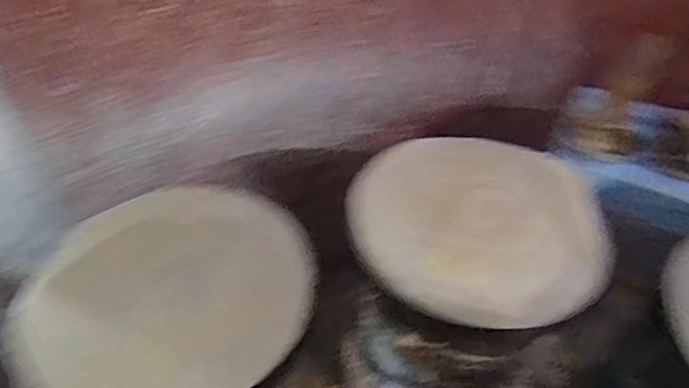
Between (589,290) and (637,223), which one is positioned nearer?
(589,290)

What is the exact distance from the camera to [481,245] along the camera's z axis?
815 millimetres

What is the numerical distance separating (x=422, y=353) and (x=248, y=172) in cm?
61.3

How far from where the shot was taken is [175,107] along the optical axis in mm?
1082

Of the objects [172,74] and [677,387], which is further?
[172,74]

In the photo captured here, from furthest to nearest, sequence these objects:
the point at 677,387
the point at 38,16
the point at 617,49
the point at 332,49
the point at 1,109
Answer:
the point at 617,49 > the point at 332,49 > the point at 1,109 > the point at 38,16 > the point at 677,387

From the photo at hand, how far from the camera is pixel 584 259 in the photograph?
30.96 inches

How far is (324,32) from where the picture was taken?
3.676 ft

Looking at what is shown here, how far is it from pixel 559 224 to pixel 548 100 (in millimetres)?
712

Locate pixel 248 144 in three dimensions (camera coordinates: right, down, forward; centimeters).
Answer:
(-21.9, -11.4, 120.2)

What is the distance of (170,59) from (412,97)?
59.2 centimetres

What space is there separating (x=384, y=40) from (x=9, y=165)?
844 millimetres

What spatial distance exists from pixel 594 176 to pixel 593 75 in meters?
0.428

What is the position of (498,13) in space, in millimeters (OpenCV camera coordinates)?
(397, -465, 1355)

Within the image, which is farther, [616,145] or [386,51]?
[386,51]

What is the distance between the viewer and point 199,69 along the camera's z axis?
1.050 meters

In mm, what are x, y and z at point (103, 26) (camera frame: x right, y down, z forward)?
(-415, -289, 902)

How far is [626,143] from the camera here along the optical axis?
102.4 centimetres

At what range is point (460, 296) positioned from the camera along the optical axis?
749 mm

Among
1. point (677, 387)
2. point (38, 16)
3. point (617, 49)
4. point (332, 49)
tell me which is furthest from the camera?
point (617, 49)

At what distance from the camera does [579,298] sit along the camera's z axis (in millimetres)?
729

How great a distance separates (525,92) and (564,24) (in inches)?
8.42

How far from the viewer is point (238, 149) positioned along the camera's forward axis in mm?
1202
